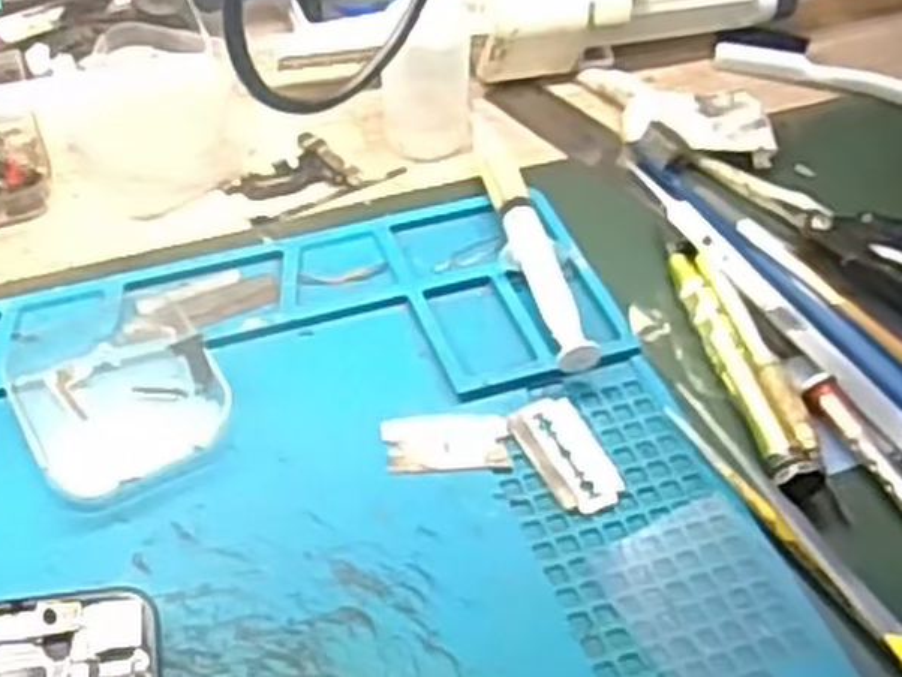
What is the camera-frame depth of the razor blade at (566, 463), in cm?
37.9
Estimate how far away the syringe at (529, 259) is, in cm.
43.8
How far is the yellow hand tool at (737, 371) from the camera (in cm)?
40.1
